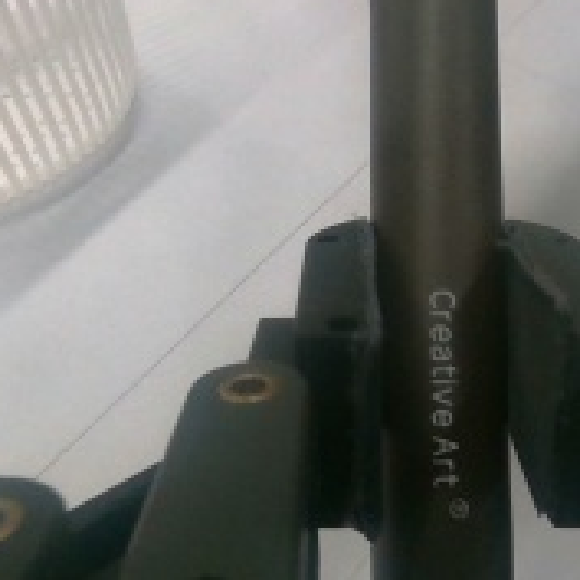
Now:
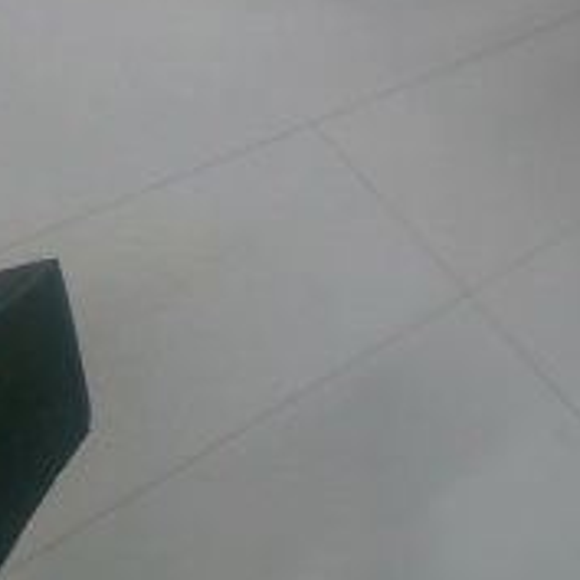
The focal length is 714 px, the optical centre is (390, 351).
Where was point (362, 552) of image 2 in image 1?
out of view
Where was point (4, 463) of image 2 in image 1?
on the gripper
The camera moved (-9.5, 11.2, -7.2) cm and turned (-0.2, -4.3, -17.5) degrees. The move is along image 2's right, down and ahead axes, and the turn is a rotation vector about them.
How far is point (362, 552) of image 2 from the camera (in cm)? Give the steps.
Match in image 1: out of view, so can't triangulate
Estimated depth ≈ 19.3 cm
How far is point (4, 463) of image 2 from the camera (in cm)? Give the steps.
Match in image 1: it moves with the camera, so can't triangulate
Estimated depth ≈ 7.2 cm
